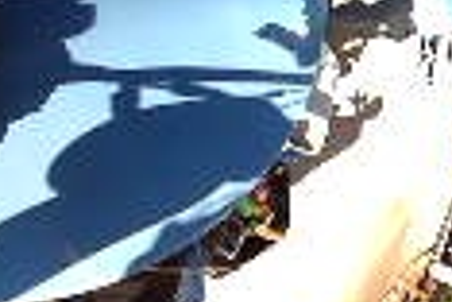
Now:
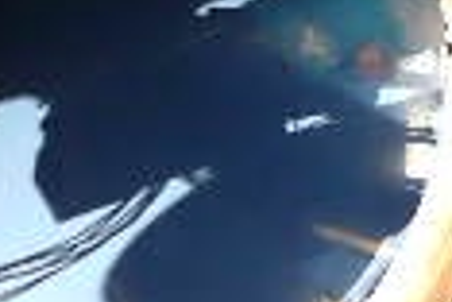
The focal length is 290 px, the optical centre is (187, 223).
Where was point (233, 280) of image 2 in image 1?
[119, 167]
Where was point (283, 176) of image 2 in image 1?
[148, 116]
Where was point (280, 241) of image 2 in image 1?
[147, 151]
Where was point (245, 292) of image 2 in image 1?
[126, 175]
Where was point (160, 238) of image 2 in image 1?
[80, 139]
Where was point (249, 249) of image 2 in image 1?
[127, 152]
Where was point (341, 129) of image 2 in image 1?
[191, 94]
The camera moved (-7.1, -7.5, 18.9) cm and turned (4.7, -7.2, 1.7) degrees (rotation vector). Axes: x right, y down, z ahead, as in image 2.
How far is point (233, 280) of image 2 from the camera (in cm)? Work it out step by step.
Same point in image 1: (119, 167)
Lens distortion: small
Corrected for the turn = (119, 167) rotated by (-4.7, 7.2, -1.7) degrees = (156, 194)
Disparity in y = 194 - 280 = -86 px
Pixels from centre = 194 - 223 = -29 px
Depth = (focal length * move down - pixels from centre * move ahead) / disparity = (290 * (-7.5) - (-29) * 18.9) / (-86) = (-2175 - (-548.1)) / (-86) = -1626.9 / (-86) = 18.9 cm
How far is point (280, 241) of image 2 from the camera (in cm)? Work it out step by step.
Same point in image 1: (147, 151)
Lens distortion: small
Corrected for the turn = (147, 151) rotated by (-4.7, 7.2, -1.7) degrees = (182, 177)
Disparity in x = 182 - 280 = -98 px
Pixels from centre = 182 - 187 = -5 px
Depth = (focal length * move right - pixels from centre * move ahead) / disparity = (290 * (-7.1) - (-5) * 18.9) / (-98) = (-2059 - (-94.5)) / (-98) = -1964.5 / (-98) = 20.0 cm
